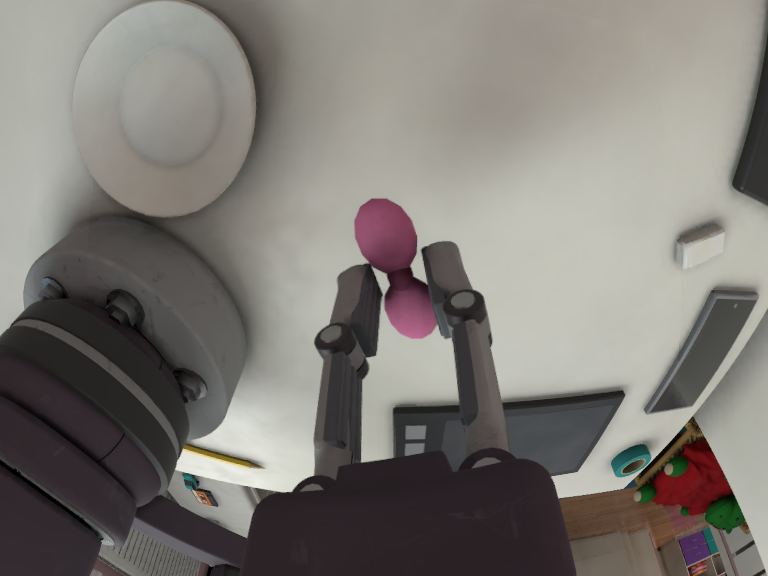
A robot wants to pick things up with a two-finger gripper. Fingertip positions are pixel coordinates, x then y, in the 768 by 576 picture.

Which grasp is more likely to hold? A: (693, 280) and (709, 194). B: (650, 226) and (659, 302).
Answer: A

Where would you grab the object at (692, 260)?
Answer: [[695, 267], [697, 215]]

